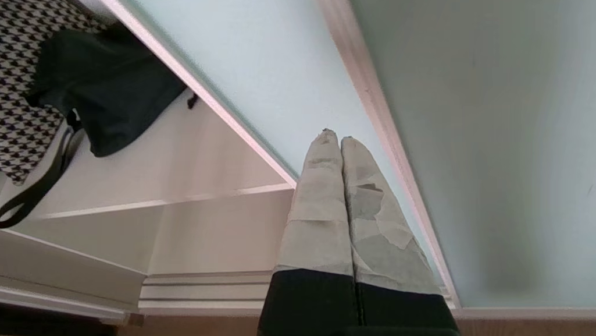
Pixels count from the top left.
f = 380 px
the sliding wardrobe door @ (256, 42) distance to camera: 206 millimetres.
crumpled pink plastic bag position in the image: Crumpled pink plastic bag not visible.
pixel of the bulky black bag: (110, 89)
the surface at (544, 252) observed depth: 413 millimetres.
